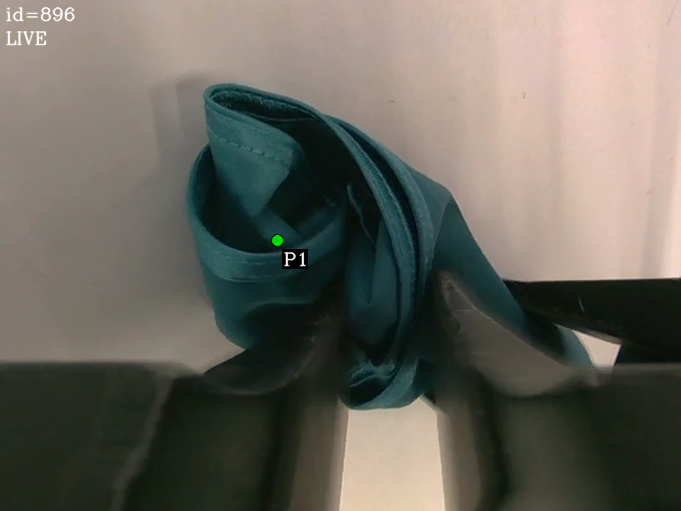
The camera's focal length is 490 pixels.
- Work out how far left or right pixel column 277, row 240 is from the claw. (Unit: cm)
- 2.6 centimeters to the left.
